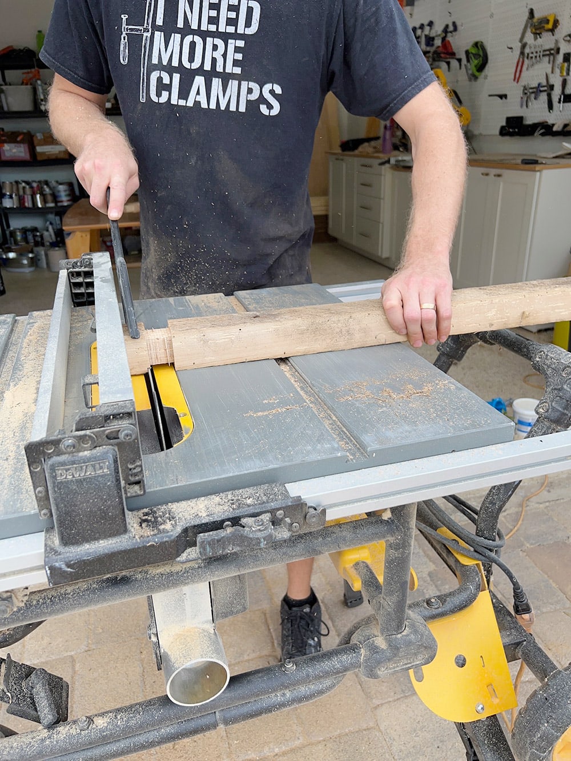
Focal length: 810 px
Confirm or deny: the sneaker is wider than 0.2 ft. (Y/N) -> Y
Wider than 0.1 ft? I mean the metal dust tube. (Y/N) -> Y
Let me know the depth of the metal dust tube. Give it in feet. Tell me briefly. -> Estimated at 3.2 ft.
